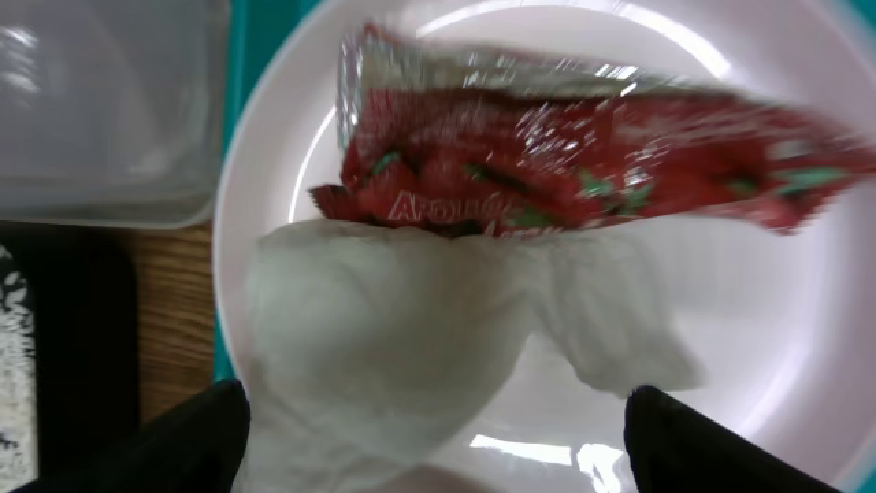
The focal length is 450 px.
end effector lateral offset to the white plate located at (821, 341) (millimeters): right 107
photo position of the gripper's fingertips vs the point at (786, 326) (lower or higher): lower
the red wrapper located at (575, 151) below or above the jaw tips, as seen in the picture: above
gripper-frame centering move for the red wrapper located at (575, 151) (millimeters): right 33, up 46
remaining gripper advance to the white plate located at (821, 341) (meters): 0.03
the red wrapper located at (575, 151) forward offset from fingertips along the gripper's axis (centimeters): 4
